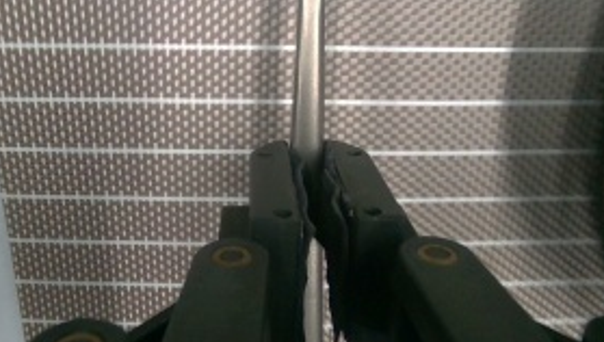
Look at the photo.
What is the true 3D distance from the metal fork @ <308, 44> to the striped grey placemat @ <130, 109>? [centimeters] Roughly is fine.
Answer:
5 centimetres
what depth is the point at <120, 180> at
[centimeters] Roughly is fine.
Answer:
12 centimetres
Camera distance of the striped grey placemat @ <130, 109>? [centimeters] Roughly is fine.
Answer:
11 centimetres
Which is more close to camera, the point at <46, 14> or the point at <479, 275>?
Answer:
the point at <479, 275>
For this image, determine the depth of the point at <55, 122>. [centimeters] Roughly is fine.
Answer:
11 centimetres
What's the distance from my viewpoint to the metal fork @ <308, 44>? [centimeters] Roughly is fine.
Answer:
11 centimetres
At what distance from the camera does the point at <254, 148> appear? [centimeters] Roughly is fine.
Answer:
12 centimetres
